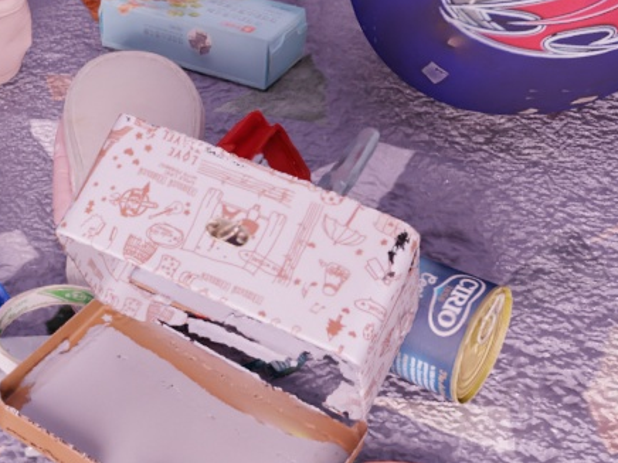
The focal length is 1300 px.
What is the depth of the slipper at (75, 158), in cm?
93.2
